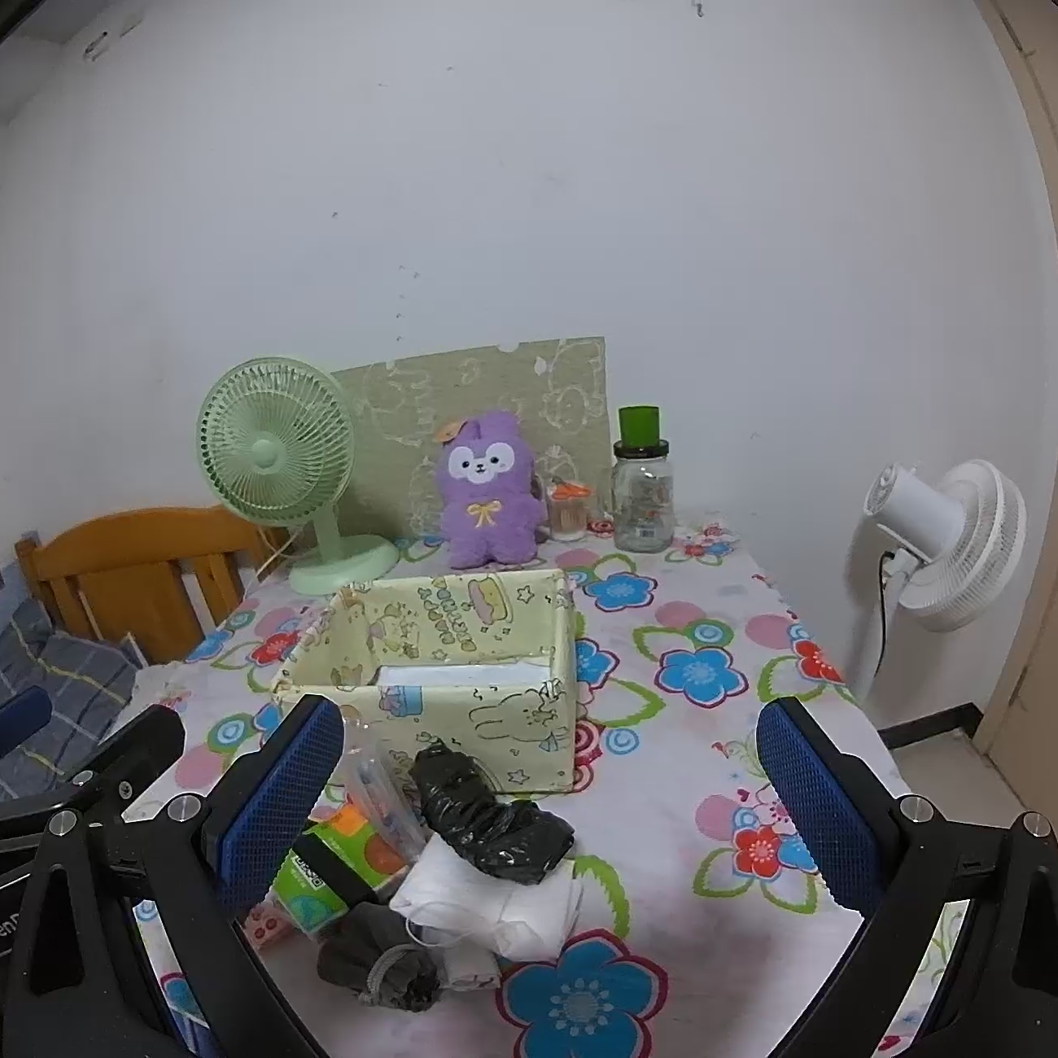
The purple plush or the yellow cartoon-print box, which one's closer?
the yellow cartoon-print box
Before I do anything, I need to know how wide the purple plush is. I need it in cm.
12.2 cm
